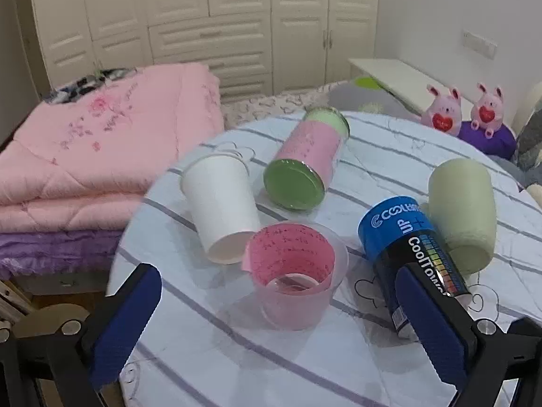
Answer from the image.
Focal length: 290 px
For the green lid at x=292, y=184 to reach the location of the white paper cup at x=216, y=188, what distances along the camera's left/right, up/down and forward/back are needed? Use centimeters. left 6.8, then down 0.3, then back 4.0
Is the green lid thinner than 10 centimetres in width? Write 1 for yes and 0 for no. 1
